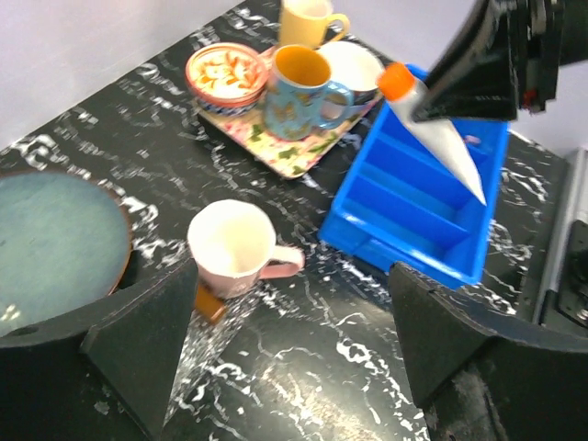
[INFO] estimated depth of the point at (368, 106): 64.7 centimeters
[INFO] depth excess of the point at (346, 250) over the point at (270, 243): 13.4 centimeters
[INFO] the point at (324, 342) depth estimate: 43.9 centimeters
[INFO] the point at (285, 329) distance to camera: 43.6 centimeters
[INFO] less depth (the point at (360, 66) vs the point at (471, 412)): The point at (471, 412)
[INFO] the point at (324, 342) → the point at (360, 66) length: 45.0 centimeters
